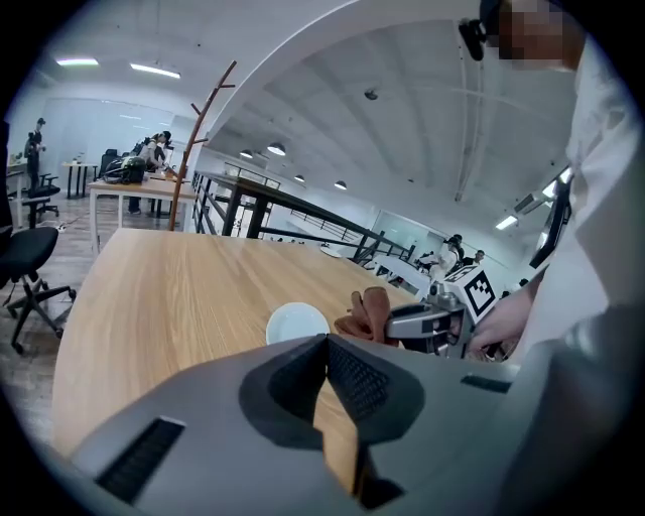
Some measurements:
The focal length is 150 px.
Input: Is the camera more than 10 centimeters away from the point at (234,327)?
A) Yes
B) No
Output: A) Yes
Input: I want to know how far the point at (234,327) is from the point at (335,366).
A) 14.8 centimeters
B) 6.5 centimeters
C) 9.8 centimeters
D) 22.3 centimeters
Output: D) 22.3 centimeters
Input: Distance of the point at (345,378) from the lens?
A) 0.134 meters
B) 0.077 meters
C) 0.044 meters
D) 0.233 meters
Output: B) 0.077 meters
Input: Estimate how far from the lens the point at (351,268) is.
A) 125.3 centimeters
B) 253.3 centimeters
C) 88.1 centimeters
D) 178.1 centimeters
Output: C) 88.1 centimeters
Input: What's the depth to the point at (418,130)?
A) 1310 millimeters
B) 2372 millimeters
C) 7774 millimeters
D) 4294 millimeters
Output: B) 2372 millimeters
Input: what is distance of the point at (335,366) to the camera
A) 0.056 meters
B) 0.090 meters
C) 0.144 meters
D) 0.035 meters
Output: B) 0.090 meters
